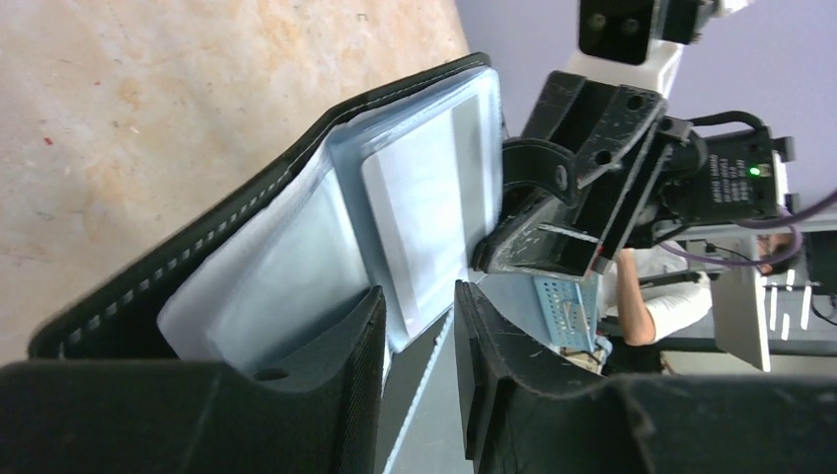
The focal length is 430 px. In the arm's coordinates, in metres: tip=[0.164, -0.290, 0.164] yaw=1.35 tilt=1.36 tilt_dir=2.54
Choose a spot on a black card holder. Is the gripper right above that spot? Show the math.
Black card holder: at (117, 409)
Where the gripper would land: (175, 311)
Gap right in the image ≈ -0.111 m
Gap up in the image ≈ -0.026 m
Image right, in the arm's axes = (cos(yaw), sin(yaw)) = (cos(1.35), sin(1.35)) = (0.219, 0.976)
Image up, in the arm's axes = (-sin(yaw), cos(yaw)) = (-0.976, 0.219)
Move = gap right × image right + gap up × image up = -0.111 × (0.219, 0.976) + (-0.026) × (-0.976, 0.219) = (0.001, -0.114) m
Target = tip + move = (0.164, -0.290) + (0.001, -0.114) = (0.165, -0.404) m
Distance to move = √(0.001² + (-0.114)²) = 0.114 m
Lined up (within 0.02 m)? 0.114 ≥ 0.02, so no
